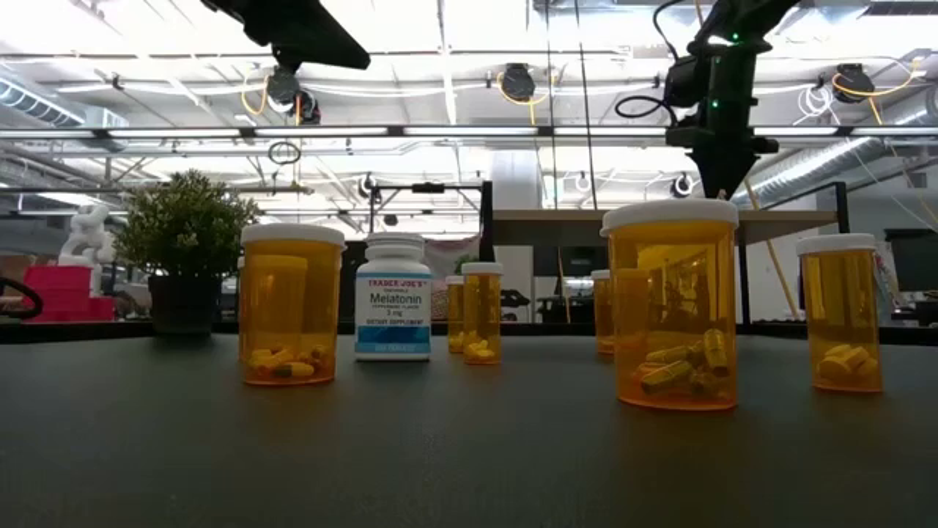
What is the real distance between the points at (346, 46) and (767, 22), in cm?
57.0
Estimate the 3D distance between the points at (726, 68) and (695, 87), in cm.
5.7
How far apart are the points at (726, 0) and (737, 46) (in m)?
0.07
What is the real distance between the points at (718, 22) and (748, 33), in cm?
4.2
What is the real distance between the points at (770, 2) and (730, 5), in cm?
5.0
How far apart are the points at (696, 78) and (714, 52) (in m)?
0.04
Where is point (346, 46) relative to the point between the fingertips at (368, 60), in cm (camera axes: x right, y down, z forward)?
-1.5, -0.6, -1.5
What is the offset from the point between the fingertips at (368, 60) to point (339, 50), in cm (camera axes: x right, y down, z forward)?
-2.1, -0.2, -1.6
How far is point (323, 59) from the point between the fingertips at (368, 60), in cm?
3.9
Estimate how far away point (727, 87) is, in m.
0.66
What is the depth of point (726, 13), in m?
0.64
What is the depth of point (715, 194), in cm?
68.2
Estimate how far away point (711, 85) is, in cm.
67.5
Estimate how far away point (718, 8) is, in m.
0.65
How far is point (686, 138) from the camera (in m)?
0.64
